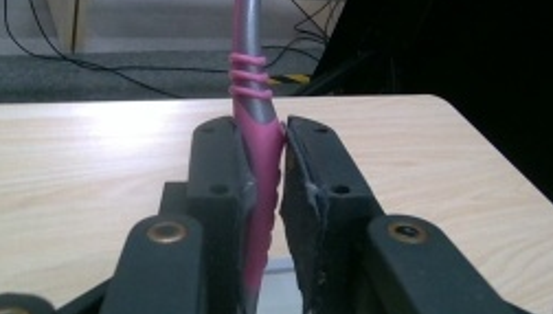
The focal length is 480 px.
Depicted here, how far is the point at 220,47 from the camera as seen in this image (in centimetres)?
190.6

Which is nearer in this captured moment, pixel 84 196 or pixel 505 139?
pixel 84 196

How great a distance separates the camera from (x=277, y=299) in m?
0.258

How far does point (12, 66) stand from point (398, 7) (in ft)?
3.973

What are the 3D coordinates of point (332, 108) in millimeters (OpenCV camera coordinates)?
(63, -56, 562)

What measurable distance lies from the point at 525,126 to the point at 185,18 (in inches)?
48.43

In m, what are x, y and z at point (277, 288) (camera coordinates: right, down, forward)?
(0.000, 0.066, 0.248)

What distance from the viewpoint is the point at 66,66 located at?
58.19 inches

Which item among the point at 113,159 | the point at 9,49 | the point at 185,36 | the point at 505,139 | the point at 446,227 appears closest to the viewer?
the point at 113,159

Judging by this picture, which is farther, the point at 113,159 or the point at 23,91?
the point at 23,91

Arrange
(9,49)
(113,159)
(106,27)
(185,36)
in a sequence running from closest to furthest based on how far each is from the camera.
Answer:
(113,159) → (9,49) → (106,27) → (185,36)

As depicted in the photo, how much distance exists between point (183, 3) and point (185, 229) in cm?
188.7

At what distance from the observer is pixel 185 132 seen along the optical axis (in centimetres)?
44.4

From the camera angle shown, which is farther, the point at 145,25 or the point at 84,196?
the point at 145,25

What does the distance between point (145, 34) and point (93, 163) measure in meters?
1.513

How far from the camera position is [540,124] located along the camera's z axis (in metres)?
1.195

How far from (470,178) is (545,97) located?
2.506 ft

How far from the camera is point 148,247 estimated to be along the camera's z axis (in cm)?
6.7

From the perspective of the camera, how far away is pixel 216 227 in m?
0.077

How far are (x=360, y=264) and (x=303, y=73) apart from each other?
1977 millimetres

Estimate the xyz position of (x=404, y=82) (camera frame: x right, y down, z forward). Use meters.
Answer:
(0.387, -0.231, 1.512)

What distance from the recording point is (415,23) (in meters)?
1.441

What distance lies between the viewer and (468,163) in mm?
573
